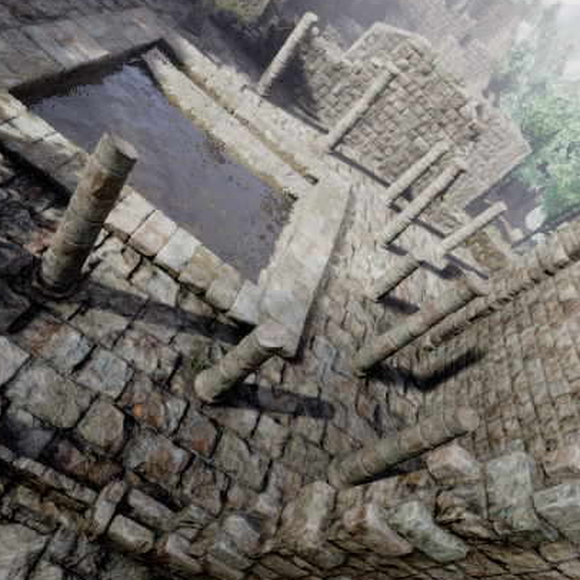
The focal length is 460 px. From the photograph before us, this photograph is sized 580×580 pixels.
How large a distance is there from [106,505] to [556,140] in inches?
1755

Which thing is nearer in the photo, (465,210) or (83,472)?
(83,472)

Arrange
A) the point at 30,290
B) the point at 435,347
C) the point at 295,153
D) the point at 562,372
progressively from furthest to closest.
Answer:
the point at 295,153 → the point at 435,347 → the point at 562,372 → the point at 30,290

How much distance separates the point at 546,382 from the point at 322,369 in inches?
205

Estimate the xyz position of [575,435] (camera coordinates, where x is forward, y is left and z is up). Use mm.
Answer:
(9133, -5758, -2959)

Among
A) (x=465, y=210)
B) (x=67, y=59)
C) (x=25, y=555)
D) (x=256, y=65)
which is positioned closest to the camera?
(x=25, y=555)

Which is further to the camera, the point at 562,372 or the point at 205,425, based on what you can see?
the point at 562,372

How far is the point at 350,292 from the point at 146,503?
9553 mm

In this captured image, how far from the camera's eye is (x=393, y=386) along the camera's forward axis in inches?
516

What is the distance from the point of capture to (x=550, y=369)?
1072 centimetres

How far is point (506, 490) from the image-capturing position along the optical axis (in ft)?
13.2

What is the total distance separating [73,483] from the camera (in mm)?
5979

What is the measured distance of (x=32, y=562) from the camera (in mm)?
5613

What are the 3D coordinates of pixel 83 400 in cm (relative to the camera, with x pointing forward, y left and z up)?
(726, 336, -182)

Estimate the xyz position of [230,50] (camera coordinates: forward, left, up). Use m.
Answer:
(19.84, 2.49, 9.87)

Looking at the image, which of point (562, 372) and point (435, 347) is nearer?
point (562, 372)

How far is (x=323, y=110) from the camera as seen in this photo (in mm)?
21522

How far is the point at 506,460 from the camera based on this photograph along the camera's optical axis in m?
4.27

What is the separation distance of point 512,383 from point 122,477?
9.33 metres

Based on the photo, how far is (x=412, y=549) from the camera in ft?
14.4

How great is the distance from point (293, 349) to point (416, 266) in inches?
213

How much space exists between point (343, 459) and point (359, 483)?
987 millimetres

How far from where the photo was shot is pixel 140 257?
386 inches
